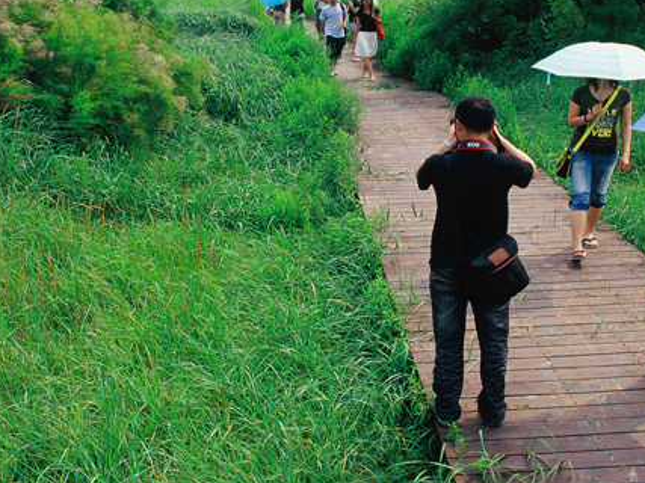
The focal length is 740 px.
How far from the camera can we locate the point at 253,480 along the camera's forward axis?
149 inches

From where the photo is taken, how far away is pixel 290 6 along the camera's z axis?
64.5ft

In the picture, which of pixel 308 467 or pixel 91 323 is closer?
pixel 308 467

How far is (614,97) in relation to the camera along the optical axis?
5.68m

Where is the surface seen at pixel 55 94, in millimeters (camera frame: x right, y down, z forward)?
(-3036, -1673, 8468)

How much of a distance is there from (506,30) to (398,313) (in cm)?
1069

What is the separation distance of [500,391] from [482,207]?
104 centimetres

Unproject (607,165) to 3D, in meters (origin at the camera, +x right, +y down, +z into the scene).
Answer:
(2.26, -0.60, 5.88)

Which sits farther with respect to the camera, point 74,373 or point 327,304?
point 327,304

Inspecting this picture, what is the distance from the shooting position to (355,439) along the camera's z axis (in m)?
4.14

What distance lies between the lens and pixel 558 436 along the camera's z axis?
3993 mm

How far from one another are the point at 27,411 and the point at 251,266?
7.60 ft

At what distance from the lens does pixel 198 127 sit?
9921mm

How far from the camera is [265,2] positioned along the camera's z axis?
58.0ft

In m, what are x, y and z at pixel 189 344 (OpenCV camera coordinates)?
(-0.88, 0.68, 4.91)

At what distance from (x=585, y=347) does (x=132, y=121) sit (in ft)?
18.4

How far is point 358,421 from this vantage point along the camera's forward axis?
4.38 m

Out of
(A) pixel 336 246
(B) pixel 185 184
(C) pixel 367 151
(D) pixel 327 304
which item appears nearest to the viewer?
(D) pixel 327 304

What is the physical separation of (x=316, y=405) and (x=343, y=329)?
35.3 inches

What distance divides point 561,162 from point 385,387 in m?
2.55

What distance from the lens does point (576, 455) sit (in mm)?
3852

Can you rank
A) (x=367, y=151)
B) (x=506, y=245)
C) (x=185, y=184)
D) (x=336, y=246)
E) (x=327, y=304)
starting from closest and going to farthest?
(x=506, y=245) → (x=327, y=304) → (x=336, y=246) → (x=185, y=184) → (x=367, y=151)

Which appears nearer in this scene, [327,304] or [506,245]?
[506,245]
